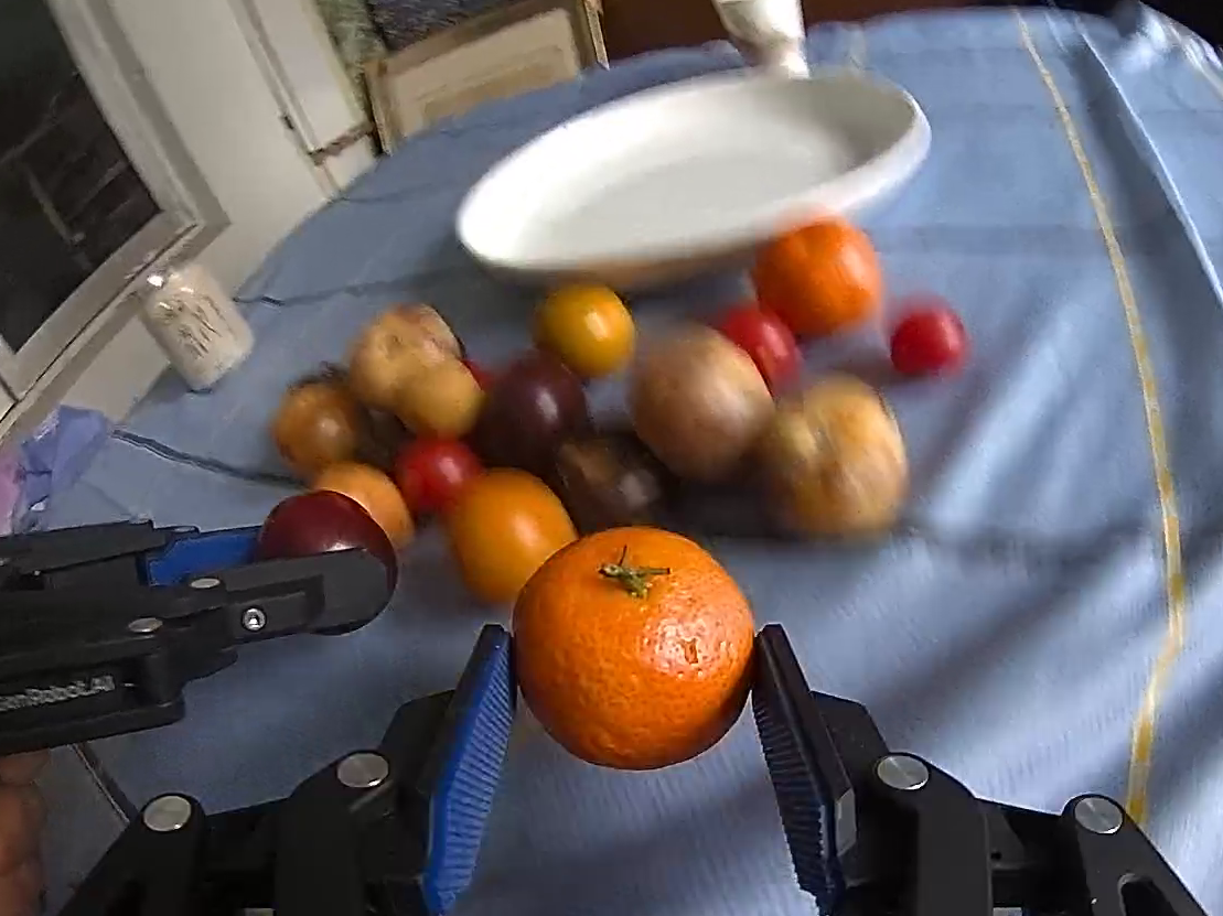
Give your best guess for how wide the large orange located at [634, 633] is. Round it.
4 centimeters
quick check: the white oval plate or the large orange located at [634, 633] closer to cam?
The large orange
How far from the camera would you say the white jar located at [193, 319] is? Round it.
39 centimeters
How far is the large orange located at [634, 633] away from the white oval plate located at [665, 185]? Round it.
34 centimeters
